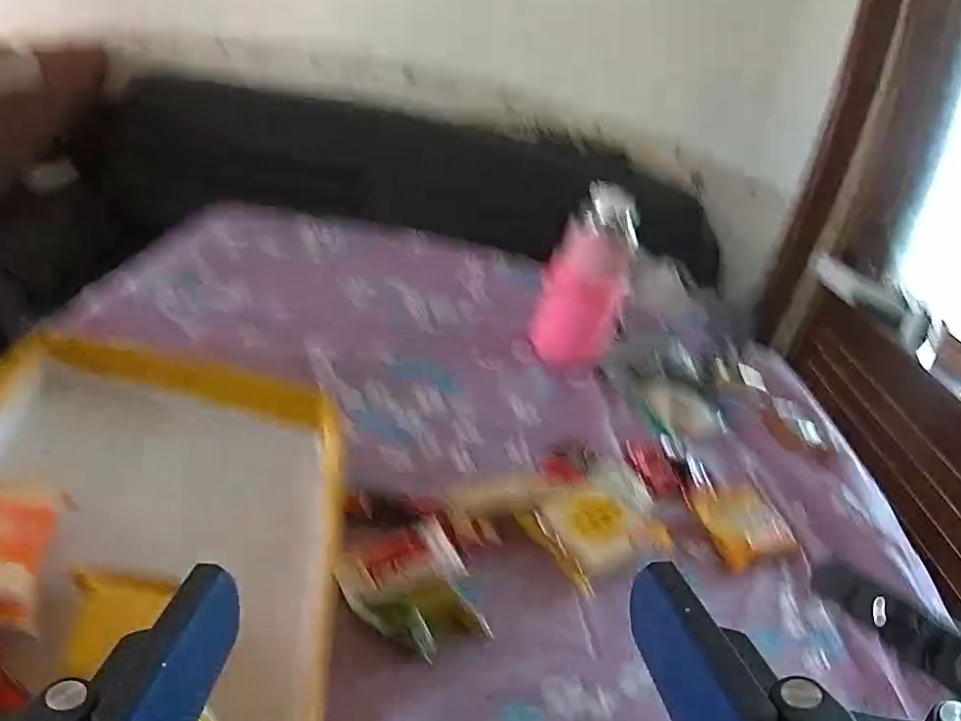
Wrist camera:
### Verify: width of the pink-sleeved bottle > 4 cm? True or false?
True

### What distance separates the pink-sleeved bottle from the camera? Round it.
59 cm

